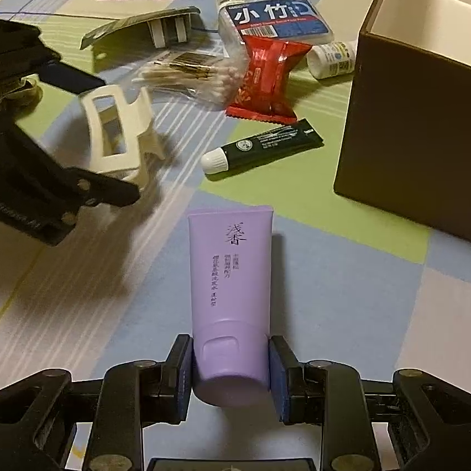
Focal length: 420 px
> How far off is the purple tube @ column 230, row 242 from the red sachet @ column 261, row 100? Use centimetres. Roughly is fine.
16
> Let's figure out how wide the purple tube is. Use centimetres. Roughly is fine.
3
